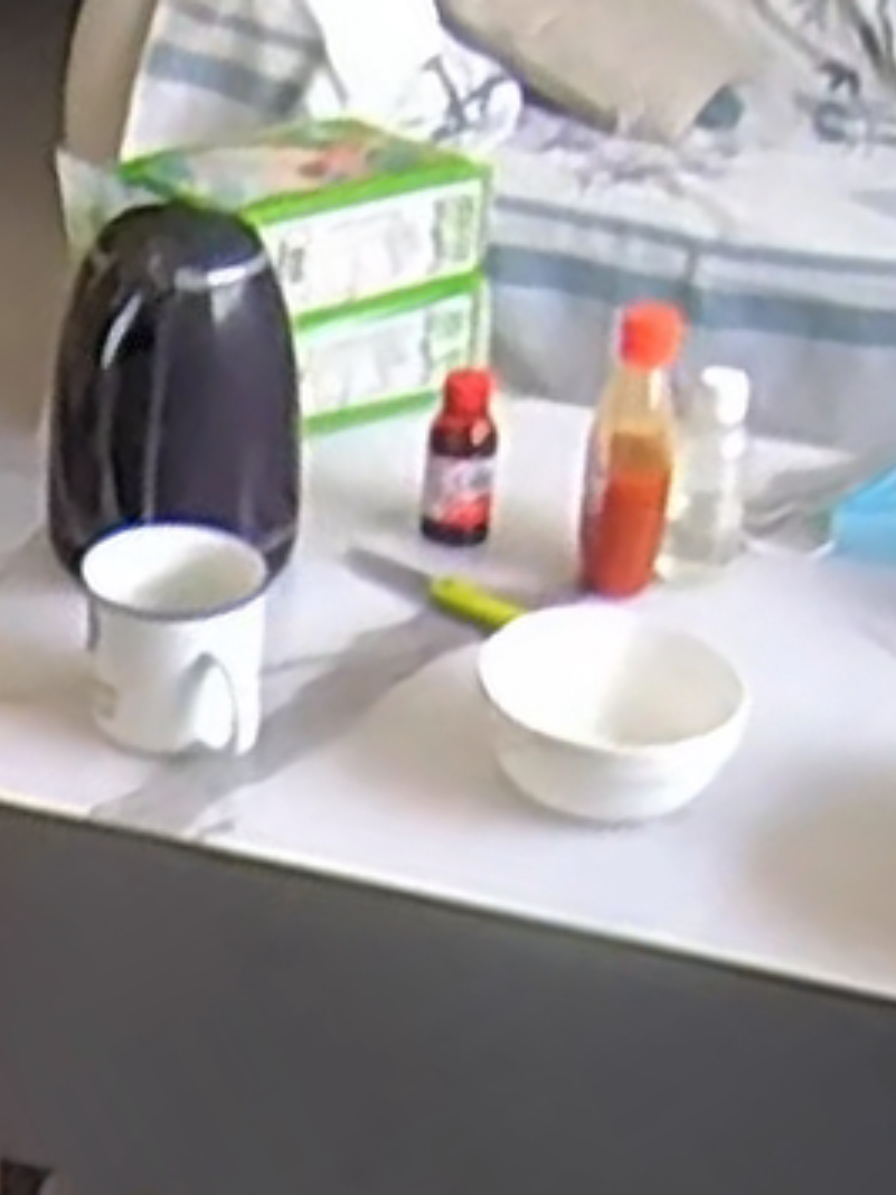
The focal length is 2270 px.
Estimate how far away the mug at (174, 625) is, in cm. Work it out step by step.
Edge pixels: (174, 522), (174, 754)
Actual size ≈ 12.2 cm
Apparent size = 754 - 522 = 232 px
Distance from the camera = focal length * actual size / apparent size = 2270 * 12.2 / 232 = 119.4 cm
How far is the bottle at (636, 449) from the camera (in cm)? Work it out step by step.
Edge pixels: (648, 299), (615, 599)
Actual size ≈ 18.0 cm
Apparent size = sqrt((648 - 615)^2 + (599 - 299)^2) = 302 px
Distance from the camera = focal length * actual size / apparent size = 2270 * 18.0 / 302 = 135.3 cm
